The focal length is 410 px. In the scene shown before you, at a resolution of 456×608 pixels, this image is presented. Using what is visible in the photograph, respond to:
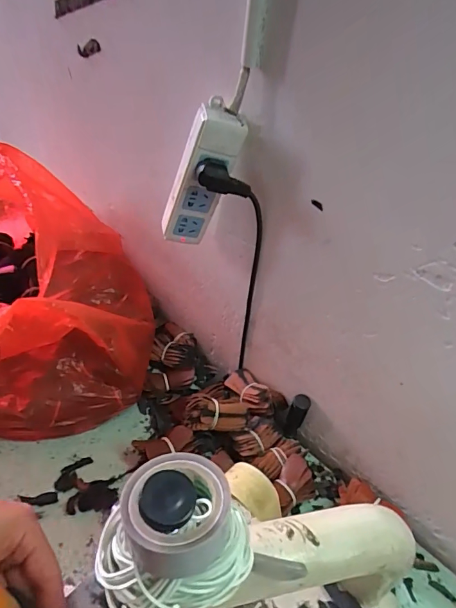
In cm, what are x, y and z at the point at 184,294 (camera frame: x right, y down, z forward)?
(-7.1, -1.6, 67.9)

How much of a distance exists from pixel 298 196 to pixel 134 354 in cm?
30.9

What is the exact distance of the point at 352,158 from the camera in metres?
0.398

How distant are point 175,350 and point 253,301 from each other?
0.527 ft

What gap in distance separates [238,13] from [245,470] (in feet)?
1.388

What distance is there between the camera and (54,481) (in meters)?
0.517

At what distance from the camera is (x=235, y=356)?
0.651 meters

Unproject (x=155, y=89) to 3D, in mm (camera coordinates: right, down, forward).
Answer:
(-110, -323, 625)

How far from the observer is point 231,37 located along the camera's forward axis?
1.360 ft

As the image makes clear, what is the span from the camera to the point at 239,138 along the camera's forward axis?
1.441ft

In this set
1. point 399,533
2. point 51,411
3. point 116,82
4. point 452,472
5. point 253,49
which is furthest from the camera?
point 116,82

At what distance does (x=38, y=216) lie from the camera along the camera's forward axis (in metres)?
0.569

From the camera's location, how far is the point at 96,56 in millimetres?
582

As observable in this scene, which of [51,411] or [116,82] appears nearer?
[51,411]

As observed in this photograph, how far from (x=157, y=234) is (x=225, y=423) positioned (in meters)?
0.313

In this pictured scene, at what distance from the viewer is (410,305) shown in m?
0.411

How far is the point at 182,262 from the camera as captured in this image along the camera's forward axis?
63.9 cm

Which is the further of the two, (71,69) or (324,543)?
(71,69)

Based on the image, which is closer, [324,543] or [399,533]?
[324,543]

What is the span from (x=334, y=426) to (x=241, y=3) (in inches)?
19.14

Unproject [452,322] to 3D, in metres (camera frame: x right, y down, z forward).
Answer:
(0.210, 0.018, 0.388)

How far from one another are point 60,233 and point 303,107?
38.3 cm

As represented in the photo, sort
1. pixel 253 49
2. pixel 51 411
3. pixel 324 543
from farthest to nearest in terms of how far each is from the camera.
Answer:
pixel 51 411 > pixel 253 49 > pixel 324 543
